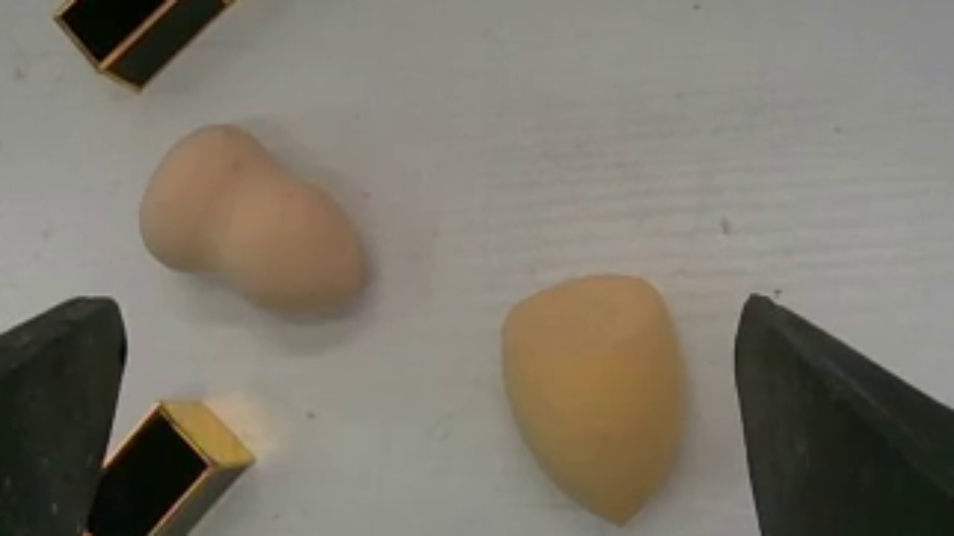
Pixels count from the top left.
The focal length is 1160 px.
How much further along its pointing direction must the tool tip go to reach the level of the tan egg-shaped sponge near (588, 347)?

I'd say 54mm.

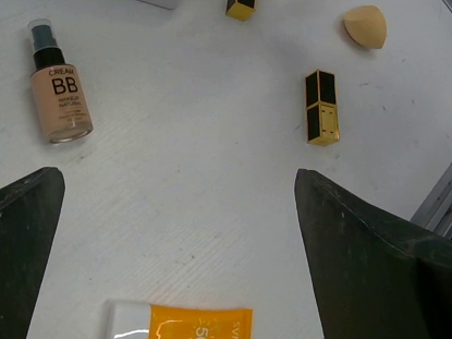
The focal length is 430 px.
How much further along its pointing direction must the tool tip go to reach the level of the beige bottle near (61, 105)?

I'd say 129mm.

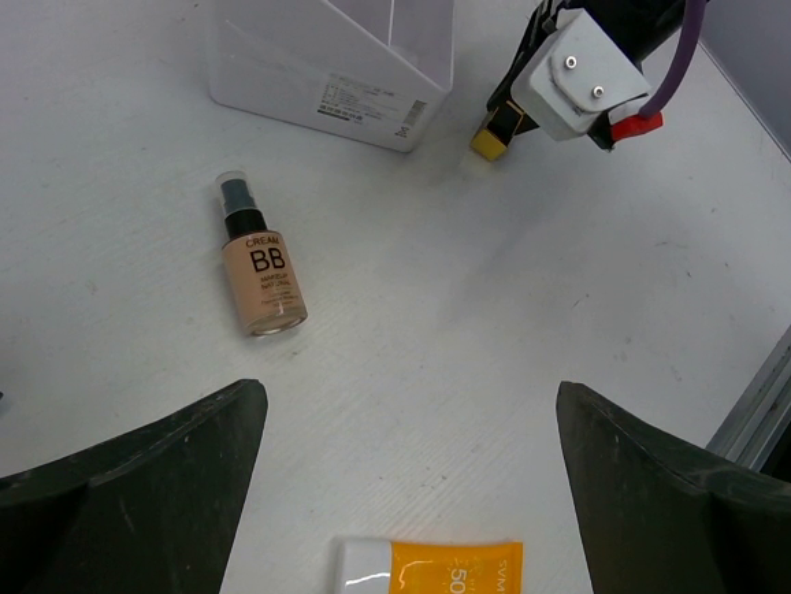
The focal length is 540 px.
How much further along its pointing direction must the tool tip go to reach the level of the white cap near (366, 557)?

I'd say 10mm.

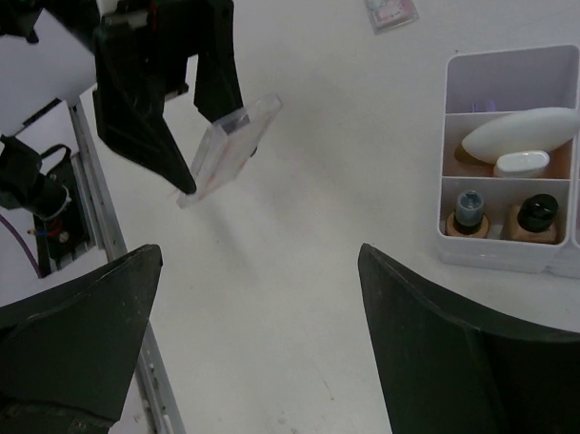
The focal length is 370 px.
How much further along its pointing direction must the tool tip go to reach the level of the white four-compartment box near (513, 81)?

I'd say 211mm.

